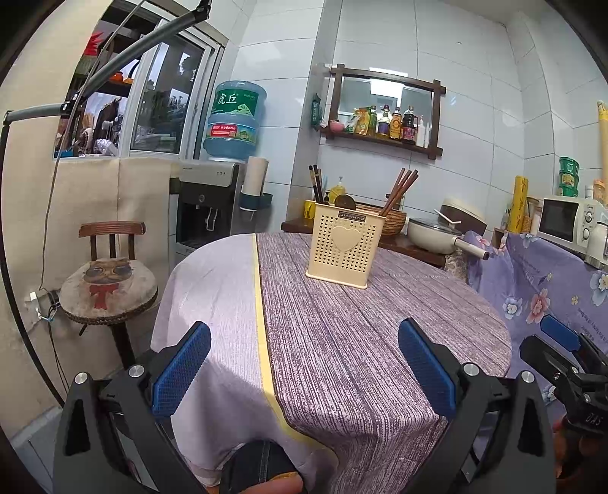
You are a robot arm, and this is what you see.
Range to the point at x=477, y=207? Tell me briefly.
Around 118.6cm.
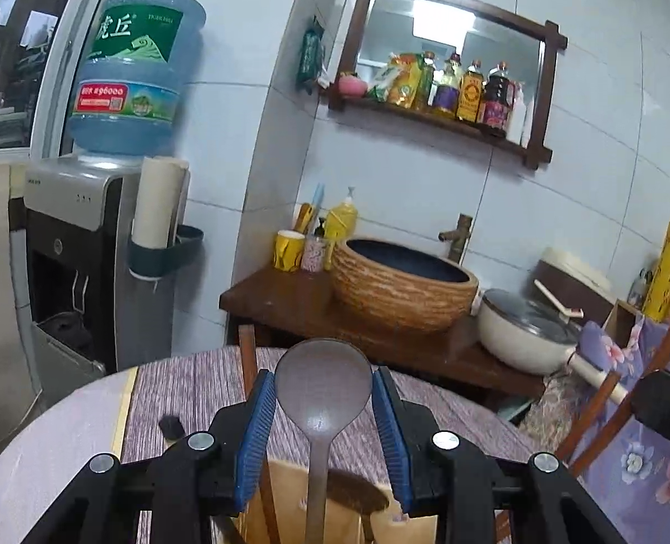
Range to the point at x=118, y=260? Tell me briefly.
Around 56.9cm.
